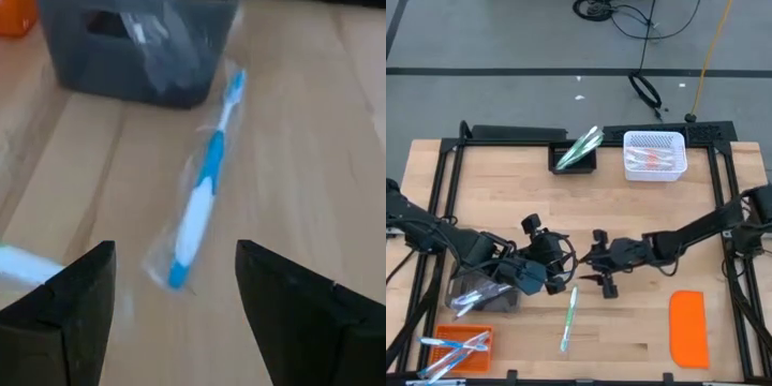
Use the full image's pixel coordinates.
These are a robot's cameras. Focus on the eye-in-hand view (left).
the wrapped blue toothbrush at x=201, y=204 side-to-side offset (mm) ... right by 25
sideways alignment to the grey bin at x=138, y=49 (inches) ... left by 0.5
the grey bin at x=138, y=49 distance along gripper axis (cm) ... 15.7
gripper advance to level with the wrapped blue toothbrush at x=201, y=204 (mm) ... 96
